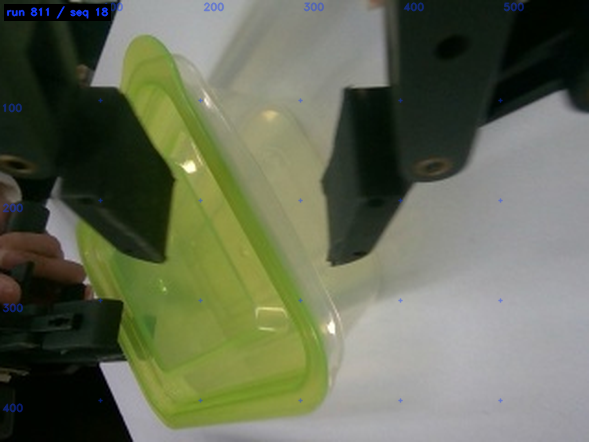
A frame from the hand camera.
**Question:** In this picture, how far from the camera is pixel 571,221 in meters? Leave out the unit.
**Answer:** 0.096

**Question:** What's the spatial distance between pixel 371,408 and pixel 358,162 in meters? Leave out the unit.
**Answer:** 0.124

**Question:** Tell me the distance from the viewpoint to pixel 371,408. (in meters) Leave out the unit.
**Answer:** 0.163

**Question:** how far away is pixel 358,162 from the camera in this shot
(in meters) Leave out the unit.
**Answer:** 0.076

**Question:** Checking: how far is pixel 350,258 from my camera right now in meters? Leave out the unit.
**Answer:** 0.104

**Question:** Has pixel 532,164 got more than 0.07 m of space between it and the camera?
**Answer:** yep

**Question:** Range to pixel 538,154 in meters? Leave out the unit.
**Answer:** 0.096

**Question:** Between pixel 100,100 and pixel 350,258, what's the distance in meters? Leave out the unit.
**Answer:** 0.070

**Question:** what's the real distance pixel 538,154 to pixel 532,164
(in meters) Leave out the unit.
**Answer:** 0.003

